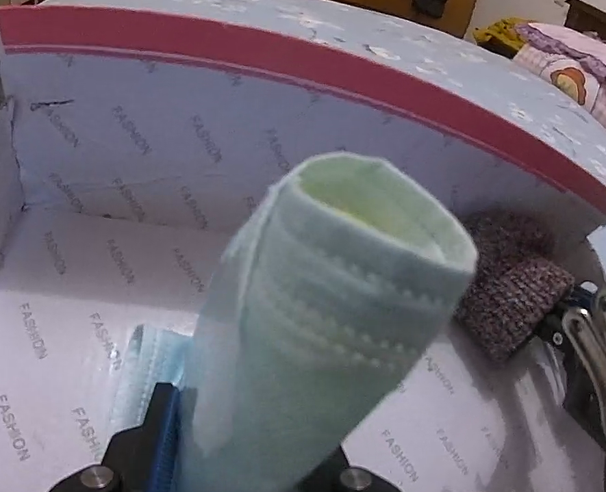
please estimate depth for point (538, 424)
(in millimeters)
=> 167 millimeters
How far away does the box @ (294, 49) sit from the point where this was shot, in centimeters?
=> 12.5 centimeters
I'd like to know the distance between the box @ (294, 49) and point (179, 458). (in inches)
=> 4.8 inches
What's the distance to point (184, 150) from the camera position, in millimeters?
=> 150 millimeters
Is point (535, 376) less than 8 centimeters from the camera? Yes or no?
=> no
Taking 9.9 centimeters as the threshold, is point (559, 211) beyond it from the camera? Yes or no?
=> yes
